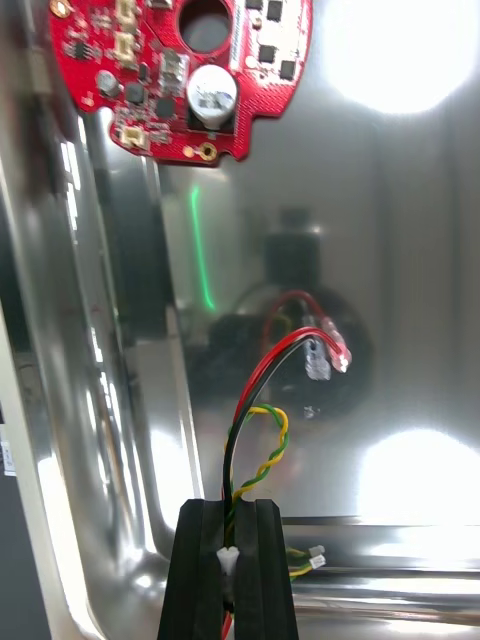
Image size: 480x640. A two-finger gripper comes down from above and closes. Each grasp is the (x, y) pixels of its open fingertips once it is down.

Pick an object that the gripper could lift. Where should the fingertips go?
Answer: [[157, 111], [265, 96]]

